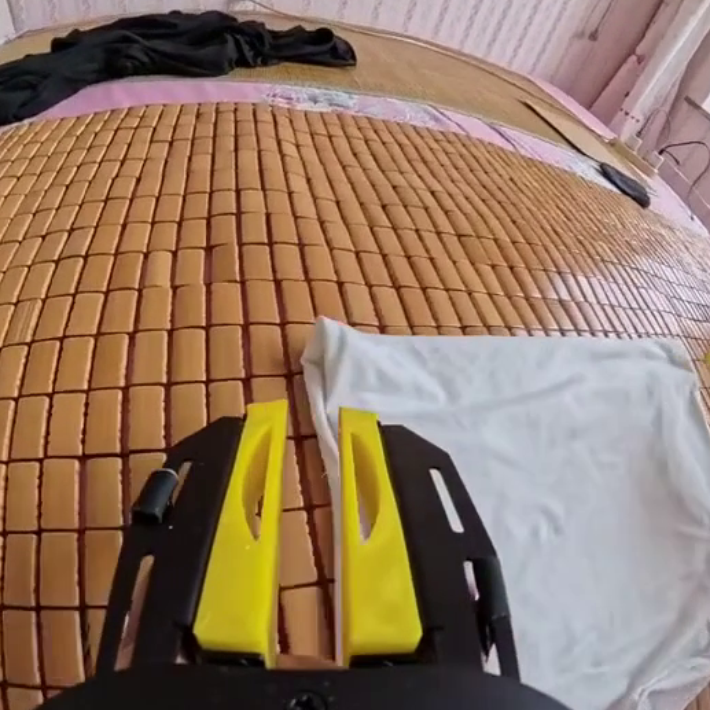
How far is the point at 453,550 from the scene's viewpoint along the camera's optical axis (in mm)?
74

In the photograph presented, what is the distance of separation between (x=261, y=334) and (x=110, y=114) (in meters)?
0.415

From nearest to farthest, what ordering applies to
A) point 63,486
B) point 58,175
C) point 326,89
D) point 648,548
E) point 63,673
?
point 63,673 < point 63,486 < point 648,548 < point 58,175 < point 326,89

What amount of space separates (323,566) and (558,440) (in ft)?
0.623

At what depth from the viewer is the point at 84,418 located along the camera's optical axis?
176 mm

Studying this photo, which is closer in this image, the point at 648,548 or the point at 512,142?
the point at 648,548

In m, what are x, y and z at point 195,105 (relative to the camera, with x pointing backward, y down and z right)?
(-0.423, -0.331, -0.196)

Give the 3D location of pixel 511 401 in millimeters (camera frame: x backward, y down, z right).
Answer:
(-263, 31, 112)

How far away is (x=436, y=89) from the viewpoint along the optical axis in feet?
2.389

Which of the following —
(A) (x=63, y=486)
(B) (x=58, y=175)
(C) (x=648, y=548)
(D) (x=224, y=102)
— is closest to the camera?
(A) (x=63, y=486)

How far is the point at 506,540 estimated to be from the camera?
200 mm

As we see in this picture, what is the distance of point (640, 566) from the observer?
21.2 cm

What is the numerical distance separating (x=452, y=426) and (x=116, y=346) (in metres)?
0.212

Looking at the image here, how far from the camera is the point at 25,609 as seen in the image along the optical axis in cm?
11.2

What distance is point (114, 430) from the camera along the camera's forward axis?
0.177m

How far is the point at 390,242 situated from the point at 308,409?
0.607ft

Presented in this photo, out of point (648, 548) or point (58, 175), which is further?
point (58, 175)

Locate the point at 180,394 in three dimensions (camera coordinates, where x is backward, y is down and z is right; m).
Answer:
(-0.198, 0.020, -0.096)

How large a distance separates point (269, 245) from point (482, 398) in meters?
0.191

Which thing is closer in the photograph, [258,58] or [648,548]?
[648,548]

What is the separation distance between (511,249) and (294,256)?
23.8 centimetres

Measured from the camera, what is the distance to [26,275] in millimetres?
220

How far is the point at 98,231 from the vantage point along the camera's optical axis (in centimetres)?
25.6
